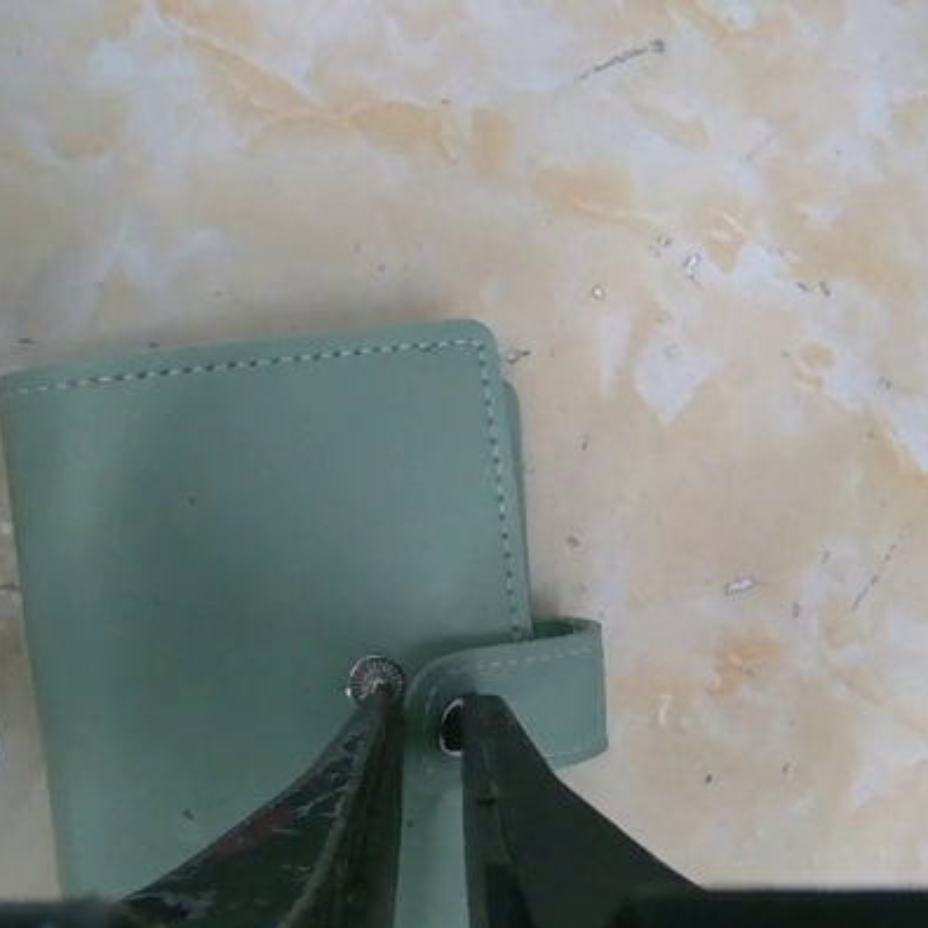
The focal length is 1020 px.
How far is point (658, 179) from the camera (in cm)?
17.9
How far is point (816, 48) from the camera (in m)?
0.186
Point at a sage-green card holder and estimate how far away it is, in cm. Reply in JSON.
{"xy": [271, 482], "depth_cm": 14.4}
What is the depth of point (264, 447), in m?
0.143
